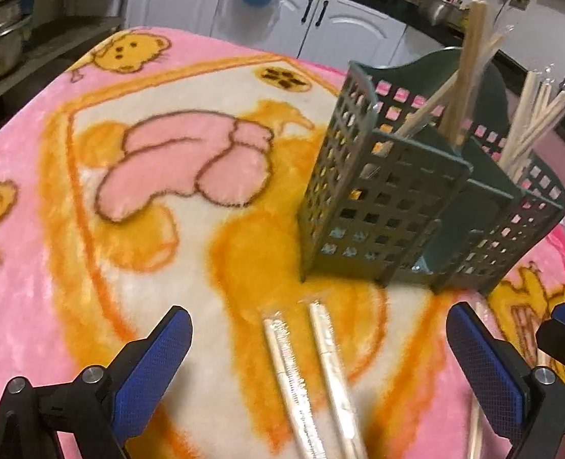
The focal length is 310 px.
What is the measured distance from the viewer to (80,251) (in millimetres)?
168

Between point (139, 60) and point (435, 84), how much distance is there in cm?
40.2

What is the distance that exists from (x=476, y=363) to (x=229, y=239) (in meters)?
0.164

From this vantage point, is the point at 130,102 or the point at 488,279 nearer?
the point at 488,279

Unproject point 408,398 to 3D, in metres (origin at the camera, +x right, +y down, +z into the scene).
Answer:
(0.073, 0.102, 0.157)

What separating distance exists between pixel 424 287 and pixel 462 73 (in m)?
0.157

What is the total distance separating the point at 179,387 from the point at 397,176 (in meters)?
0.153

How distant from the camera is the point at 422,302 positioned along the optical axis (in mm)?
211

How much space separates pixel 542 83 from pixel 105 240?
35.1cm

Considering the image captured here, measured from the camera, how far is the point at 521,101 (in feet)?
0.601

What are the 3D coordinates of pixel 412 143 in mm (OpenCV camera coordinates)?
(60, -41, 134)

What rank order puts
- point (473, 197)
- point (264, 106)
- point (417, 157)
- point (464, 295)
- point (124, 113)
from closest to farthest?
point (417, 157), point (473, 197), point (464, 295), point (124, 113), point (264, 106)

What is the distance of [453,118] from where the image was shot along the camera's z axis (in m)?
0.157

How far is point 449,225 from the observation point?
0.665ft

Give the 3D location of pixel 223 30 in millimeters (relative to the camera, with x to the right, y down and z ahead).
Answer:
(-278, -859, 1154)

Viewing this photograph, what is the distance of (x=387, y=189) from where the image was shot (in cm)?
15.4

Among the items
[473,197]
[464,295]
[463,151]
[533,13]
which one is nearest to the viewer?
[473,197]

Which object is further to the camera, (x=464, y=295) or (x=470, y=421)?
(x=464, y=295)

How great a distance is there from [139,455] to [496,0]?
2135 millimetres

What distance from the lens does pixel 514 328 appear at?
21.5cm

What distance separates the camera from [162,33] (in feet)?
1.483

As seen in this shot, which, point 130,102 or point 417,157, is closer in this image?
point 417,157

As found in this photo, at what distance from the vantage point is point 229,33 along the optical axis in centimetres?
116.5
